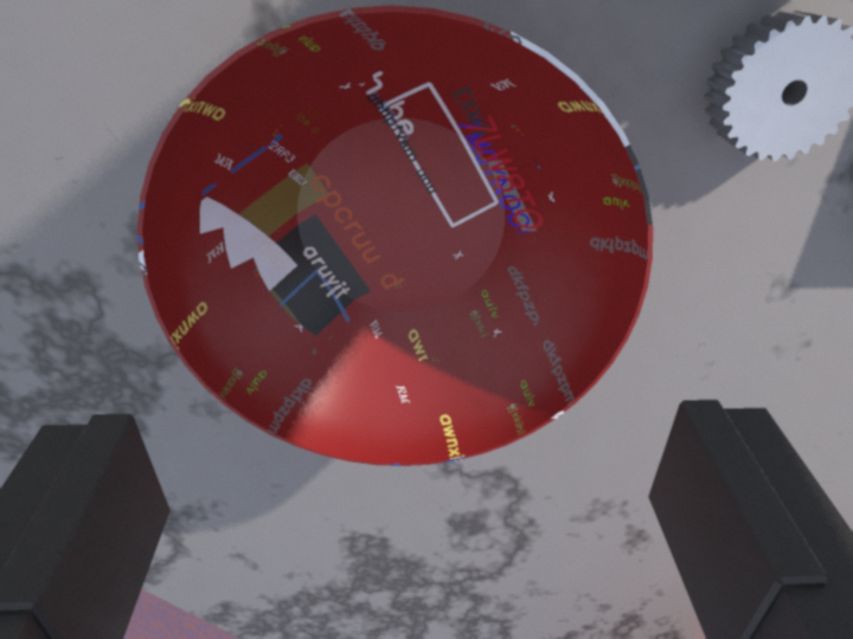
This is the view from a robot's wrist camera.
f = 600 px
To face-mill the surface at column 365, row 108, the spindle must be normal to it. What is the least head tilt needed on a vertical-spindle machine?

About 42°.

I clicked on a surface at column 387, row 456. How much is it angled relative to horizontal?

About 74°.

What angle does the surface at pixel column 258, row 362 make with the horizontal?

About 56°.

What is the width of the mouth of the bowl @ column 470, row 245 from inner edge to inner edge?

About 5.0 in.

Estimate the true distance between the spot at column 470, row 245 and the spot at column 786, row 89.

About 3.9 in.

